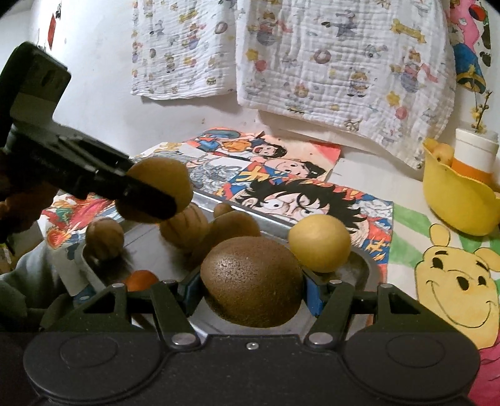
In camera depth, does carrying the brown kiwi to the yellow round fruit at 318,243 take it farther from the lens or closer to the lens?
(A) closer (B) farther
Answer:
(B) farther
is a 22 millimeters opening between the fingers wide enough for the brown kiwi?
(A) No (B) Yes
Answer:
(A) No
